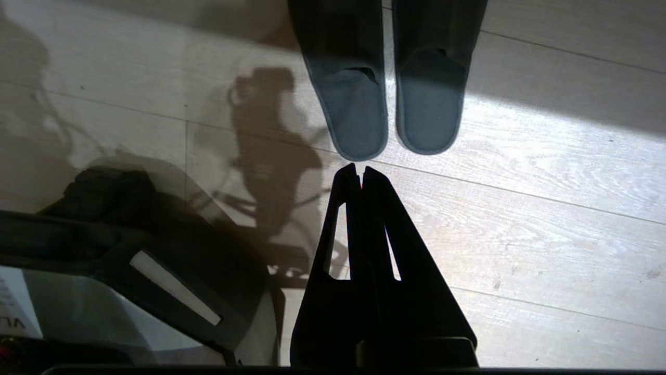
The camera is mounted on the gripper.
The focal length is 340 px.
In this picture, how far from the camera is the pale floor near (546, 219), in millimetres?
516 mm

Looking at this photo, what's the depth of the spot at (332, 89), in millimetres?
435 mm

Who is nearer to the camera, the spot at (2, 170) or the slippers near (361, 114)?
the slippers near (361, 114)

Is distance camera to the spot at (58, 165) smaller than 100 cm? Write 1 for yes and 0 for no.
1

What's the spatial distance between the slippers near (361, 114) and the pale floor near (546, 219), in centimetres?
33.1 cm

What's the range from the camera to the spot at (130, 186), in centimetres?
46.0 cm

